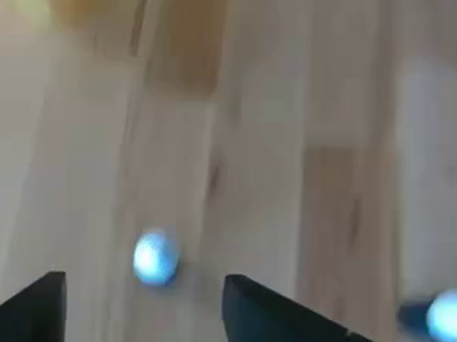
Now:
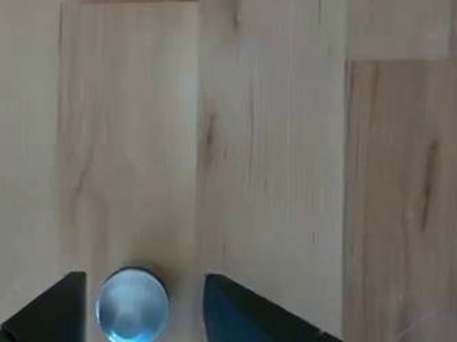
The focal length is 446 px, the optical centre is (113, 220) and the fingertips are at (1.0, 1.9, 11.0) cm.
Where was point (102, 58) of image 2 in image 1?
[152, 126]
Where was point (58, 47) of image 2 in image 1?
[125, 118]
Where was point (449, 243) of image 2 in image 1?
[368, 262]
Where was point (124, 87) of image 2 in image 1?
[164, 144]
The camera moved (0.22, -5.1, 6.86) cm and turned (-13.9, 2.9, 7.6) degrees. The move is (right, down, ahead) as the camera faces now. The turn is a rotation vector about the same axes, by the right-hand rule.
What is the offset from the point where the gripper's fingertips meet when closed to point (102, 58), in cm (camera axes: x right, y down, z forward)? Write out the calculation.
Same point in image 1: (152, 126)
Lens distortion: small
Corrected for the turn = (152, 126) rotated by (13.9, -2.9, -7.6) degrees = (110, 2)
Parallax in y = 2 - 58 = -56 px
Pixels from centre = 2 - 220 = -218 px
Depth = (focal length * move down - pixels from centre * move ahead) / parallax = (446 * (-5.1) - (-218) * 6.86) / (-56) = (-2274.6 - (-1495.48)) / (-56) = -779.12 / (-56) = 13.9 cm
Right of the camera = (x - centre x) * depth / focal length = (102 - 113) * 13.9 / 446 = -0.3 cm
Down from the camera = (y - centre y) * depth / focal length = (58 - 220) * 13.9 / 446 = -5.0 cm
From the fingertips = (right, down, depth) - fingertips = (-0.3, -5.0, 13.9) - (1.0, 1.9, 11.0) = (-1.3, -6.9, 2.9) cm
If I closed now, would that point be between the fingertips? no
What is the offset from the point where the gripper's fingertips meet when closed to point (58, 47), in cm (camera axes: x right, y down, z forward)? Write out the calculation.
Same point in image 1: (125, 118)
Lens distortion: small
Corrected for the turn = (125, 118) rotated by (13.9, -2.9, -7.6) degrees = (80, -4)
Parallax in y = -4 - 47 = -51 px
Pixels from centre = -4 - 220 = -224 px
Depth = (focal length * move down - pixels from centre * move ahead) / parallax = (446 * (-5.1) - (-224) * 6.86) / (-51) = (-2274.6 - (-1536.64)) / (-51) = -737.96 / (-51) = 14.5 cm
Right of the camera = (x - centre x) * depth / focal length = (58 - 113) * 14.5 / 446 = -1.8 cm
Down from the camera = (y - centre y) * depth / focal length = (47 - 220) * 14.5 / 446 = -5.6 cm
From the fingertips = (right, down, depth) - fingertips = (-1.8, -5.6, 14.5) - (1.0, 1.9, 11.0) = (-2.8, -7.5, 3.5) cm
If I closed now, would that point be between the fingertips? no
